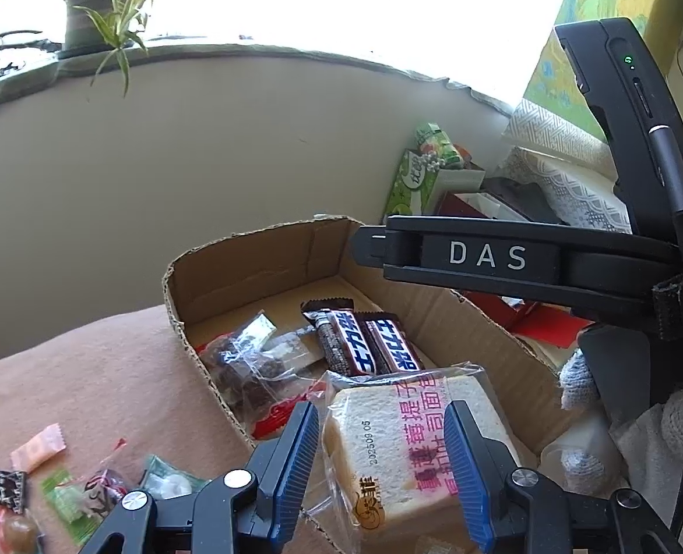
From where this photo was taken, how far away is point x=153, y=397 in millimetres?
203
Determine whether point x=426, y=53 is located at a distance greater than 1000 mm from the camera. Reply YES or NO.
NO.
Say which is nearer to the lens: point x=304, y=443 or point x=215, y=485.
point x=215, y=485
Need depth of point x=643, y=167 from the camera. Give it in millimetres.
69
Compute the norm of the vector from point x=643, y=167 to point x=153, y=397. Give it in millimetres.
269
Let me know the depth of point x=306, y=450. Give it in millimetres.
95
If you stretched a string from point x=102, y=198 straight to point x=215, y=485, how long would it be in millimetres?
598
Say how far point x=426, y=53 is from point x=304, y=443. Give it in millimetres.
868
